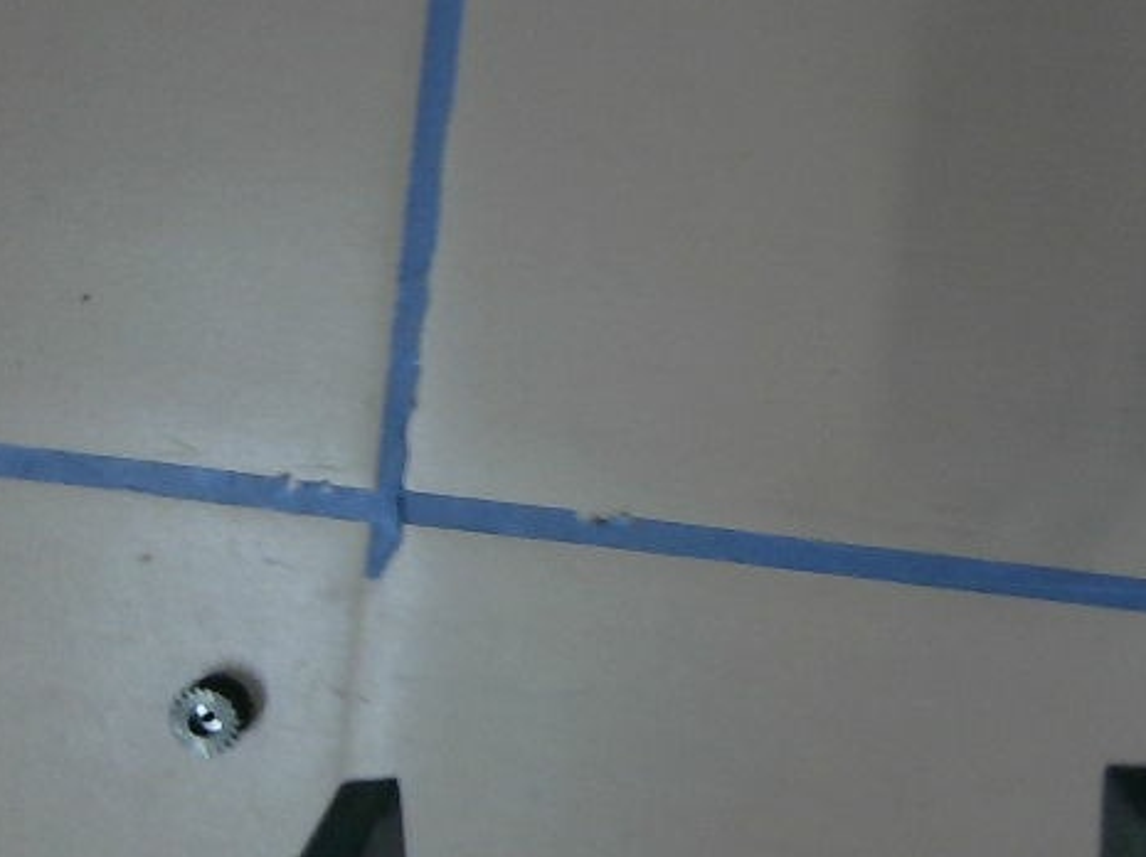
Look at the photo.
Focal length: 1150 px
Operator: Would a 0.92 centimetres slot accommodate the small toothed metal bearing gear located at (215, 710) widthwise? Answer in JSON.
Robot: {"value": false}
